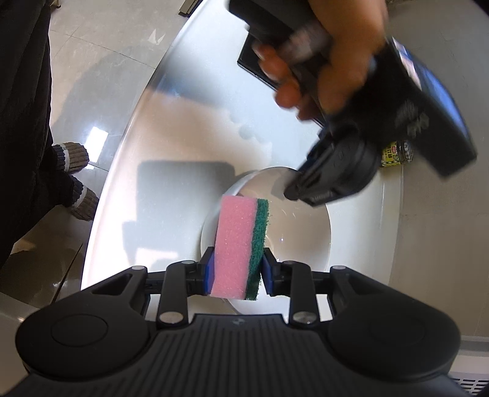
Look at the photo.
width of the pink-and-green sponge: 3.2cm.
the pink-and-green sponge real-world length: 6.9cm.
